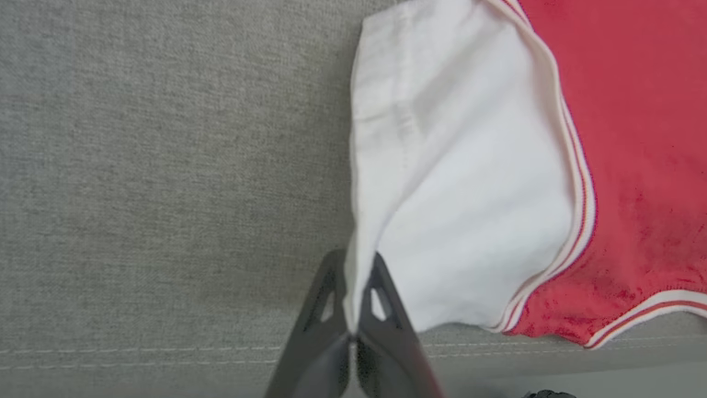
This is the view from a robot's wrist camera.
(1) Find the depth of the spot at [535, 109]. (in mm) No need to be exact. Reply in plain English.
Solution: It's 165 millimeters away.
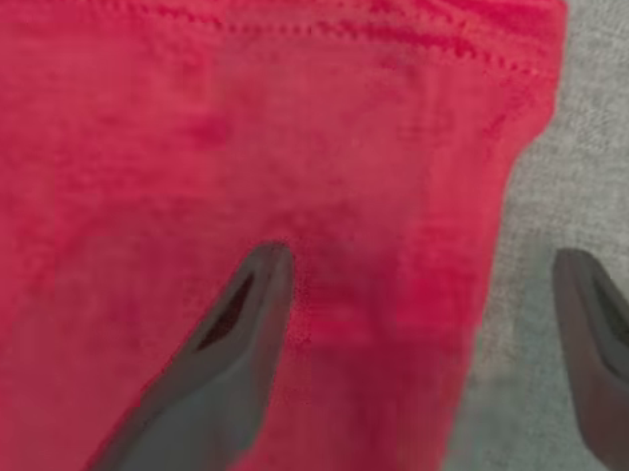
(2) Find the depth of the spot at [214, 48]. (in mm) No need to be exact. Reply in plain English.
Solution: It's 112 millimeters away.
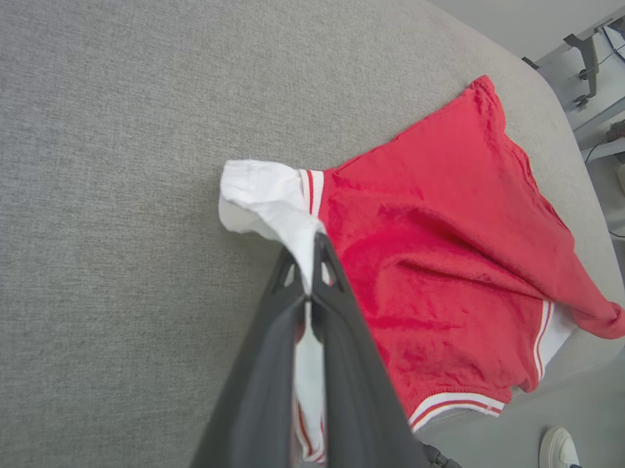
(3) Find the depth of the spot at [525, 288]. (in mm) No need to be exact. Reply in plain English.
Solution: It's 305 millimeters away.
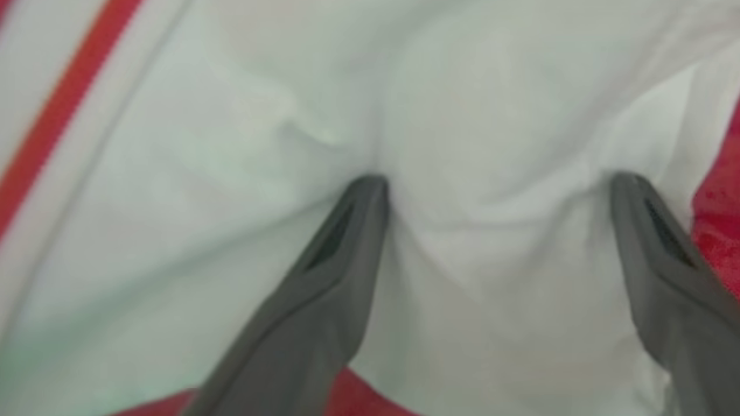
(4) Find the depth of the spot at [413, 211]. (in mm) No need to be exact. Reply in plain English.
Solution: It's 99 millimeters away.
